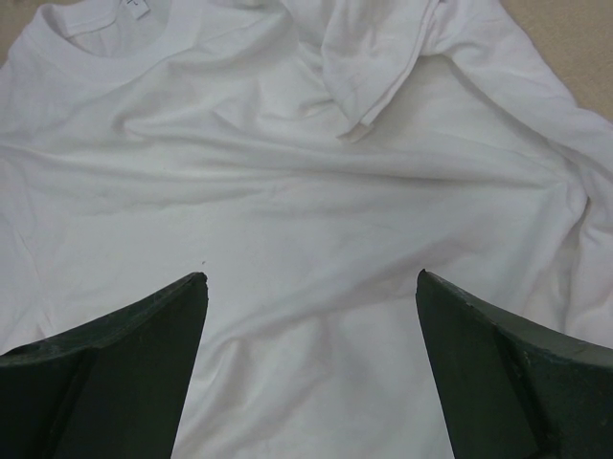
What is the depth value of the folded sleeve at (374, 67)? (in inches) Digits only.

8.3

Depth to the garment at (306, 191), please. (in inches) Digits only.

9.7

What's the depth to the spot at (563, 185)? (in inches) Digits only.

8.1

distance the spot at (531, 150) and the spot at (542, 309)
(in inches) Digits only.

3.5

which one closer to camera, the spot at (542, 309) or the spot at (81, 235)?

spot at (542, 309)

